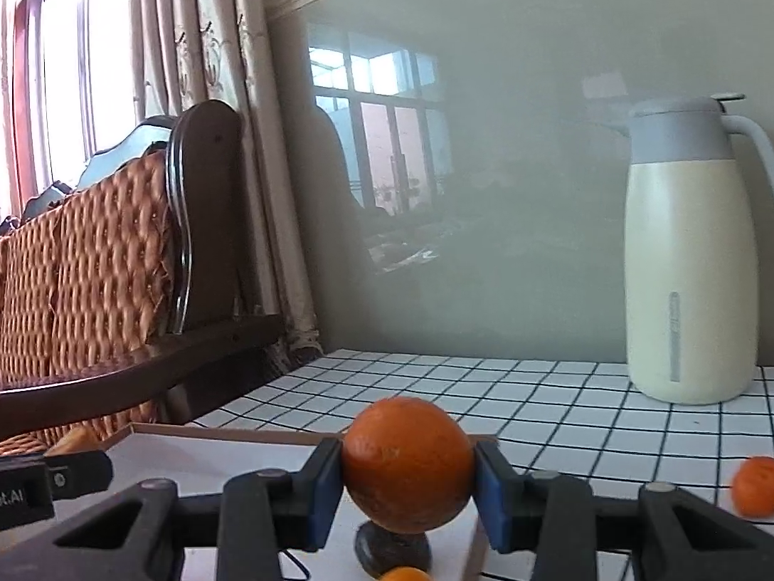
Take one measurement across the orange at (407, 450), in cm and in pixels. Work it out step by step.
Real size ≈ 3.4 cm
Endpoints: (407, 397), (407, 532)
Size in pixels = 532 - 397 = 135 px
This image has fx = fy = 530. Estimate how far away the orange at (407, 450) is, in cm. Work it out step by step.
Distance = focal length × real size / size in pixels = 530 × 3.4 / 135 = 13.3 cm
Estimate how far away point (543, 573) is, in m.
0.064
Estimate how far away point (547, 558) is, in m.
0.067
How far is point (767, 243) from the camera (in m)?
0.468
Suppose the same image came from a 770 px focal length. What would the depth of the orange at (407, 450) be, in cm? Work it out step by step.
Distance = focal length × real size / size in pixels = 770 × 3.4 / 135 = 19.4 cm
